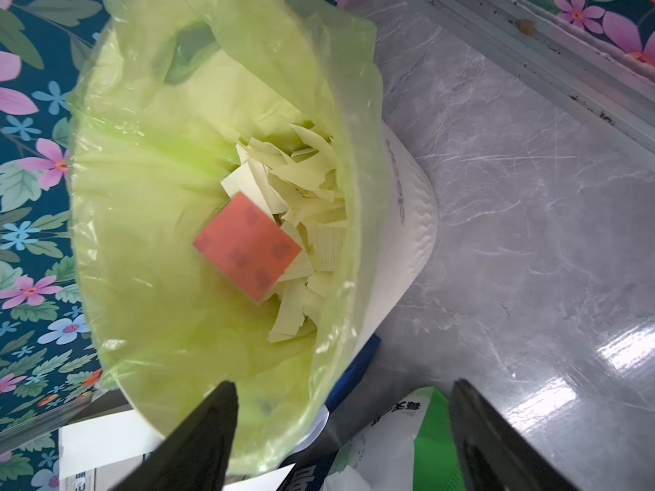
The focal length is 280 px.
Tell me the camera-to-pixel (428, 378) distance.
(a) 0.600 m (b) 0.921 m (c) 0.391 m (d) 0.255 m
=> c
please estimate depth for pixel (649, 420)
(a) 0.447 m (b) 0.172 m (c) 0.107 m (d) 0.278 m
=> d
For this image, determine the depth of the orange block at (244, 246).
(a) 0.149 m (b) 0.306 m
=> b
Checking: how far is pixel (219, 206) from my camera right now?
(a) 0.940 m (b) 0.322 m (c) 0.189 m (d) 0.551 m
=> b
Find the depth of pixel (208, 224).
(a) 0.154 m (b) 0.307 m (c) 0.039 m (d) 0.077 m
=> b
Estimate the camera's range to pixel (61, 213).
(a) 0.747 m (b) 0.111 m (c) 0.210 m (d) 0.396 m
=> d
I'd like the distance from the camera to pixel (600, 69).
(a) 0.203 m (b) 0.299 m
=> b
